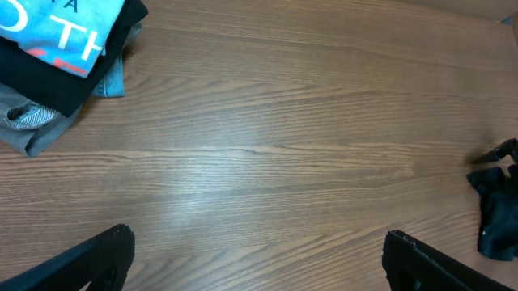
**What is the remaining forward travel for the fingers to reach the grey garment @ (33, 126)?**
In the gripper's forward direction, the gap from the tips to the grey garment @ (33, 126) measures 22.0 centimetres.

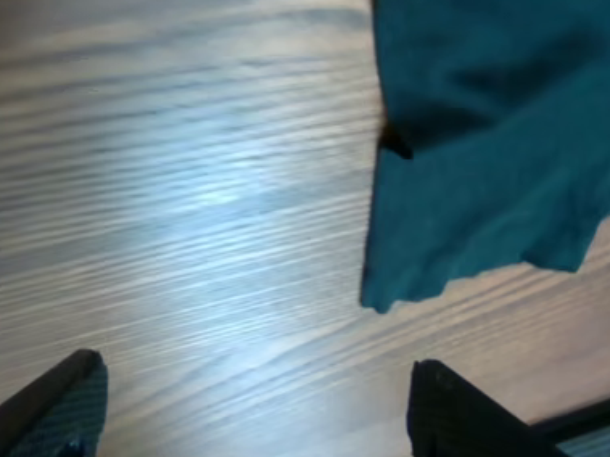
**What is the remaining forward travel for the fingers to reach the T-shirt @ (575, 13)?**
In the gripper's forward direction, the gap from the tips to the T-shirt @ (575, 13) measures 12.1 centimetres.

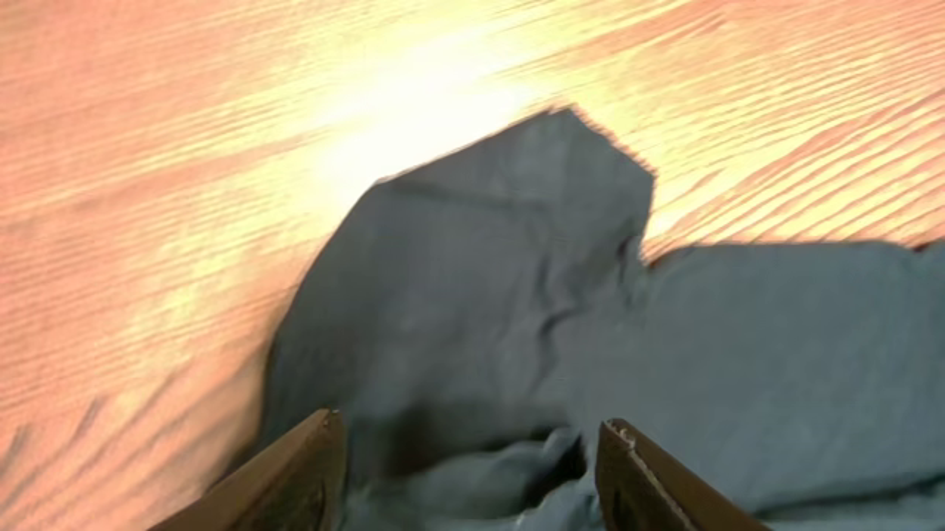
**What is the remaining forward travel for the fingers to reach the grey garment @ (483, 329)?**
In the gripper's forward direction, the gap from the tips to the grey garment @ (483, 329) measures 14.1 centimetres.

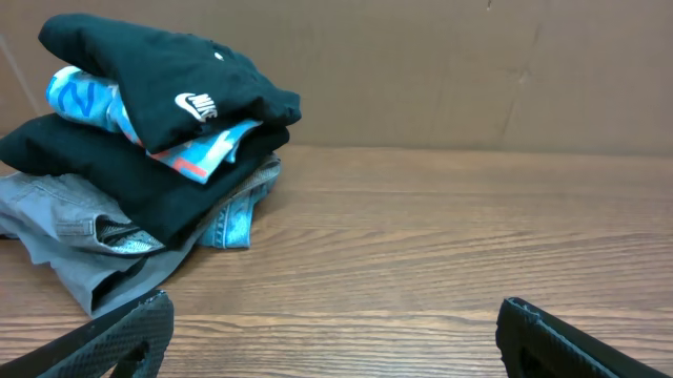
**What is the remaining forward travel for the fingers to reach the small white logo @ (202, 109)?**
In the gripper's forward direction, the gap from the tips to the small white logo @ (202, 109) measures 20.2 centimetres.

